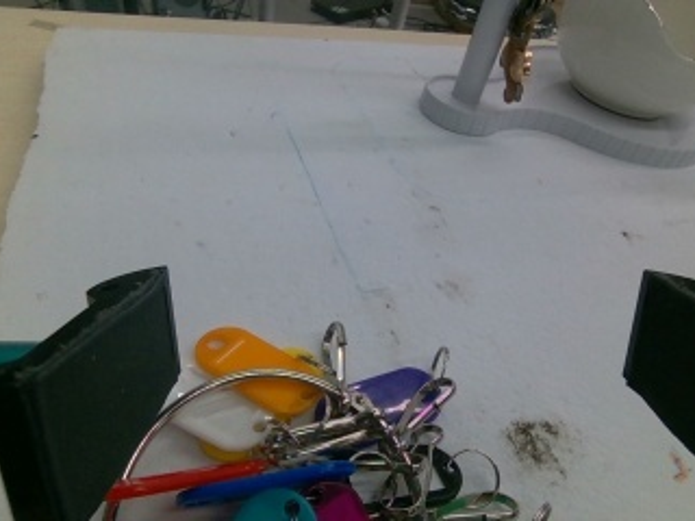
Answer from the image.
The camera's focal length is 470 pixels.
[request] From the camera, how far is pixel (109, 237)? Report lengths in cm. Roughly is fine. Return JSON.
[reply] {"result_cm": 20}
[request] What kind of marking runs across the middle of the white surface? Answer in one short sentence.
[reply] A thin, faint blue line runs diagonally across it.
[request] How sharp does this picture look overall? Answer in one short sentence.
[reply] It looks somewhat soft and grainy, with fine details a little blurred.
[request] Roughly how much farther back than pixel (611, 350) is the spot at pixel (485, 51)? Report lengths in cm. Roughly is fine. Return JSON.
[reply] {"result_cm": 9}
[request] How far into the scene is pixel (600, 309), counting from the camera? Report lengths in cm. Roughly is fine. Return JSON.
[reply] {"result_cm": 22}
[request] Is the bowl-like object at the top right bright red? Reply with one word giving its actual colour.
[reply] White
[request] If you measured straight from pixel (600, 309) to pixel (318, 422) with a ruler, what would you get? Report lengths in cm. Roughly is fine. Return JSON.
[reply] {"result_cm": 15}
